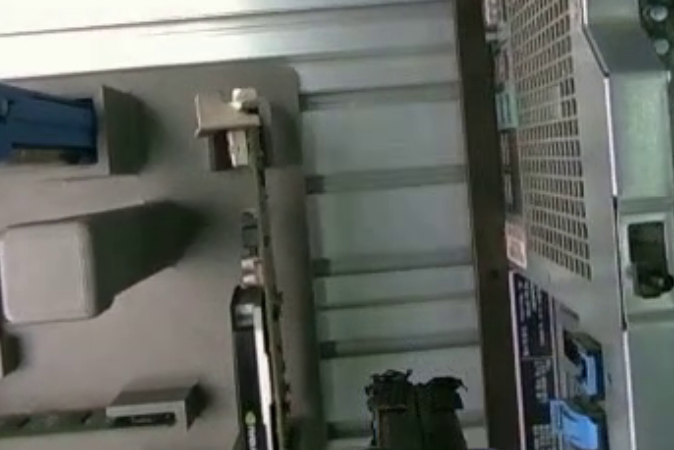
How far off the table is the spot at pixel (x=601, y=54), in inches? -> It's 6.3in up.
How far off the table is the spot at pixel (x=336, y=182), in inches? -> It's 0.0in up.
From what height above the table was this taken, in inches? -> It's 14.5in up.
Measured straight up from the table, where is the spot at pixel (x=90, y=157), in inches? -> Its height is 1.8in.
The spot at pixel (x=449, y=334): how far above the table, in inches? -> It's 0.0in up.
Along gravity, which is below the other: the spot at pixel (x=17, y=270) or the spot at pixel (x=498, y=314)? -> It's the spot at pixel (x=498, y=314).
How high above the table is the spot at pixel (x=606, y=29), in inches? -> It's 6.1in up.
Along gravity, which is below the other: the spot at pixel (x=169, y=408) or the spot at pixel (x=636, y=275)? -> The spot at pixel (x=169, y=408) is lower.
